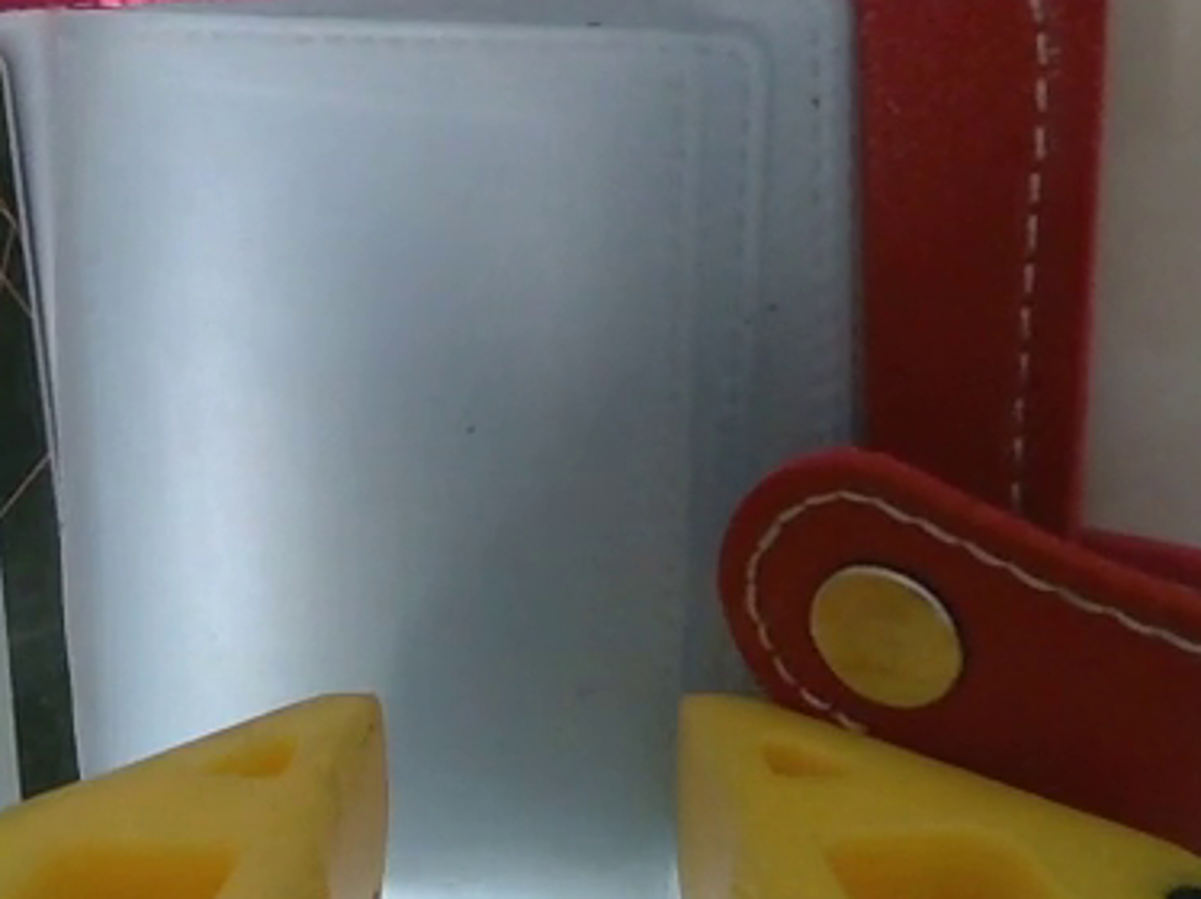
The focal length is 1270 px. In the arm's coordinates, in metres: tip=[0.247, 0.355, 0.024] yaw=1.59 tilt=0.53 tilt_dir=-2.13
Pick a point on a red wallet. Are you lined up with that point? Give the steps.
Red wallet: pixel (958, 139)
Going straight down, the gripper lands at: (582, 701)
Offset right in the image: about 0.026 m
Offset up in the image: about 0.046 m
Image right, in the arm's axes = (cos(yaw), sin(yaw)) = (cos(1.59), sin(1.59)) = (-0.019, 1.000)
Image up, in the arm's axes = (-sin(yaw), cos(yaw)) = (-1.000, -0.019)
Move = offset right * image right + offset up * image up = 0.026 * (-0.019, 1.000) + 0.046 * (-1.000, -0.019) = (-0.046, 0.025) m
Target = tip + move = (0.247, 0.355) + (-0.046, 0.025) = (0.201, 0.380) m
Length of the move = sqrt((-0.046)^2 + 0.025^2) = 0.052 m
Lined up (within 0.02 m)? 0.052 >= 0.02, so no
